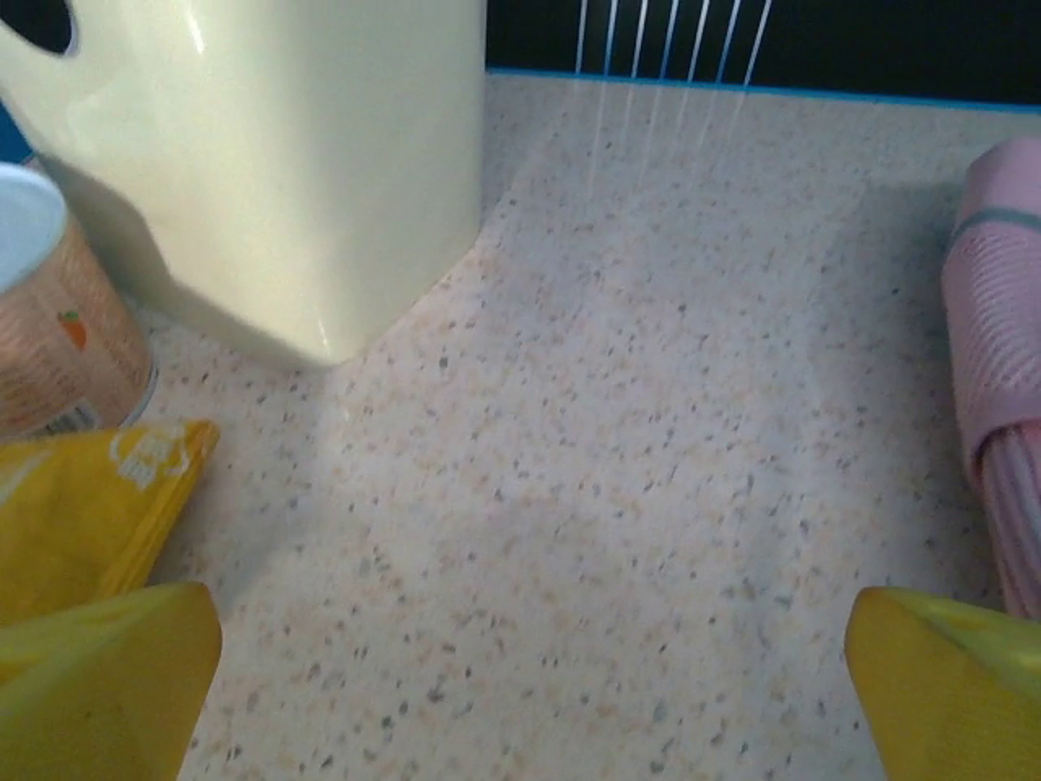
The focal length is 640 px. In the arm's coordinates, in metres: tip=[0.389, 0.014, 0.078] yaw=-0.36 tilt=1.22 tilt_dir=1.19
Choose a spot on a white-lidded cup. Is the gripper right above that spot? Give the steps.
White-lidded cup: at (49, 309)
Spot straight below the gripper: (513, 747)
Gap right in the image ~ -0.128 m
Gap up in the image ~ 0.090 m
Image right, in the arm's axes = (cos(yaw), sin(yaw)) = (cos(-0.36), sin(-0.36)) = (0.936, -0.352)
Image up, in the arm's axes = (-sin(yaw), cos(yaw)) = (0.352, 0.936)
Move = gap right * image right + gap up * image up = -0.128 * (0.936, -0.352) + 0.090 * (0.352, 0.936) = (-0.088, 0.129) m
Goal = tip + move = (0.389, 0.014) + (-0.088, 0.129) = (0.301, 0.143) m
Length of the move = sqrt((-0.088)**2 + 0.129**2) = 0.156 m
Lined up (within 0.02 m)? 0.156 >= 0.02, so no
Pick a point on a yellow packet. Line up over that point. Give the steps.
Yellow packet: at (82, 505)
Spot straight below the gripper: (513, 747)
Gap right in the image ~ -0.103 m
Gap up in the image ~ 0.040 m
Image right, in the arm's axes = (cos(yaw), sin(yaw)) = (cos(-0.36), sin(-0.36)) = (0.936, -0.352)
Image up, in the arm's axes = (-sin(yaw), cos(yaw)) = (0.352, 0.936)
Move = gap right * image right + gap up * image up = -0.103 * (0.936, -0.352) + 0.040 * (0.352, 0.936) = (-0.082, 0.074) m
Goal = tip + move = (0.389, 0.014) + (-0.082, 0.074) = (0.307, 0.088) m
Length of the move = sqrt((-0.082)**2 + 0.074**2) = 0.110 m
Already lined up (within 0.02 m)? 0.110 >= 0.02, so no
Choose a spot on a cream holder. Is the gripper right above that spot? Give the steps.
Cream holder: at (309, 147)
Spot straight below the gripper: (513, 747)
Gap right in the image ~ -0.059 m
Gap up in the image ~ 0.119 m
Image right, in the arm's axes = (cos(yaw), sin(yaw)) = (cos(-0.36), sin(-0.36)) = (0.936, -0.352)
Image up, in the arm's axes = (-sin(yaw), cos(yaw)) = (0.352, 0.936)
Move = gap right * image right + gap up * image up = -0.059 * (0.936, -0.352) + 0.119 * (0.352, 0.936) = (-0.013, 0.132) m
Goal = tip + move = (0.389, 0.014) + (-0.013, 0.132) = (0.376, 0.146) m
Length of the move = sqrt((-0.013)**2 + 0.132**2) = 0.133 m
Lined up (within 0.02 m)? 0.133 >= 0.02, so no
